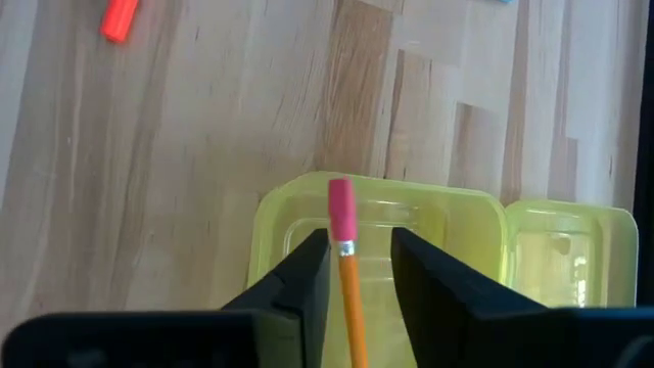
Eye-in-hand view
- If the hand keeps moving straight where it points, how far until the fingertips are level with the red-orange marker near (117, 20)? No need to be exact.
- Around 7 centimetres
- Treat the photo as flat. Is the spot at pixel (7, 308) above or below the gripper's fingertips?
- Below
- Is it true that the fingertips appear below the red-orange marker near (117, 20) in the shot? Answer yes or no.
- Yes
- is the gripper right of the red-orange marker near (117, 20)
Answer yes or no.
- Yes
